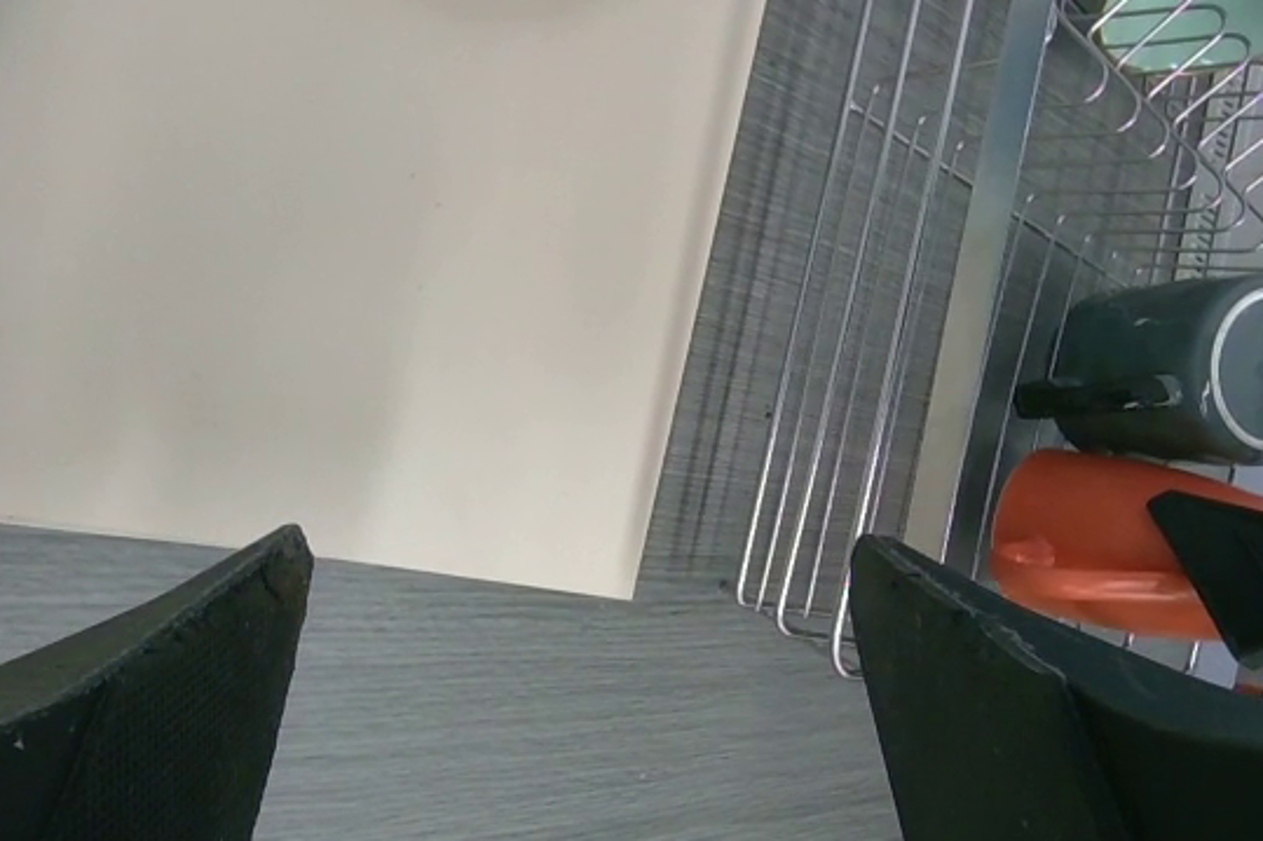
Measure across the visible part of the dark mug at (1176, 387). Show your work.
Physical size ≈ 7.9 cm
Endpoints: (1176, 282), (1176, 457)
Size in the image = 457 − 282 = 175 px
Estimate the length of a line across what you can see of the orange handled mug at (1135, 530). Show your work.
Physical size ≈ 7.6 cm
Endpoints: (1114, 626), (1150, 464)
Size in the image = √((1150 − 1114)² + (626 − 464)²) = 166 px
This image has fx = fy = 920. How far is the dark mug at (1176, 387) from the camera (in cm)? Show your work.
Distance from the camera = focal length × physical size / size in the image = 920 × 7.9 / 175 = 41.5 cm
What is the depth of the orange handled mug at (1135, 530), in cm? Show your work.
Distance from the camera = focal length × physical size / size in the image = 920 × 7.6 / 166 = 42.1 cm
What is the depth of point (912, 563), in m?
0.126
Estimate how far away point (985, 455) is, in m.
0.457
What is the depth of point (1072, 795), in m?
0.081
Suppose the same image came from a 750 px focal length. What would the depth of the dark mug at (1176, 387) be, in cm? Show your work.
Distance from the camera = focal length × physical size / size in the image = 750 × 7.9 / 175 = 33.9 cm
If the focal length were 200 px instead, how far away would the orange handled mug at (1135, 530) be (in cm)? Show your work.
Distance from the camera = focal length × physical size / size in the image = 200 × 7.6 / 166 = 9.2 cm
